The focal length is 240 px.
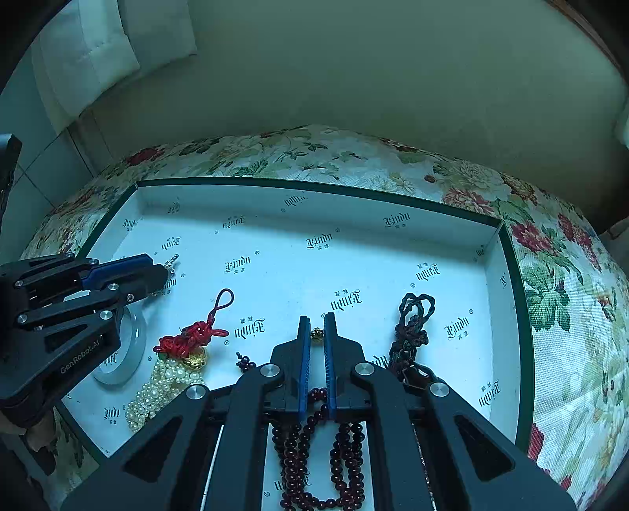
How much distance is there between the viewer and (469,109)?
10.18 inches

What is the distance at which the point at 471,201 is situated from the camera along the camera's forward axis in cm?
22.0

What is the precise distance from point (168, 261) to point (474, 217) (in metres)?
0.228

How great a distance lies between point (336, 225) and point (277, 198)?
47 mm

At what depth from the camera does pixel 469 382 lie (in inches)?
4.16

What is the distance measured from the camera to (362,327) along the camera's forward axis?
5.18 inches

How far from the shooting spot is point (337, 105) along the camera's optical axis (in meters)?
0.315

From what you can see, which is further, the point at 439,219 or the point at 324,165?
the point at 324,165

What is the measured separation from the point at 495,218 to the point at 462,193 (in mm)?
115

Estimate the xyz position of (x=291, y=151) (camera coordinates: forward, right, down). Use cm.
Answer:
(25.0, -3.0, -12.6)

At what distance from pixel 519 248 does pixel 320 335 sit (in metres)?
0.209

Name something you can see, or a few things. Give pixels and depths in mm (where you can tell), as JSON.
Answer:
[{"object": "small gold bead", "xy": [317, 334]}, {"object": "dark braided cord", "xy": [413, 326]}, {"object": "red knotted charm", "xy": [189, 338], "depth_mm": 111}, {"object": "dark red bead necklace", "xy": [346, 452]}, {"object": "floral cushion", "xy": [570, 315]}, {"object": "pearl strand", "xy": [157, 389]}]

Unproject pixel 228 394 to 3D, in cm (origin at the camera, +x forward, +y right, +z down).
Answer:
(7.0, -3.0, 4.5)

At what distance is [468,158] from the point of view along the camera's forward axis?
0.323 metres

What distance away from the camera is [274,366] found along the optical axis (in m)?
0.079

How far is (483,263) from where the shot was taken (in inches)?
5.86

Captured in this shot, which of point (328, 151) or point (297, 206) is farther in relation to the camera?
point (328, 151)

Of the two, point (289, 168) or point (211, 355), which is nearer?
point (211, 355)
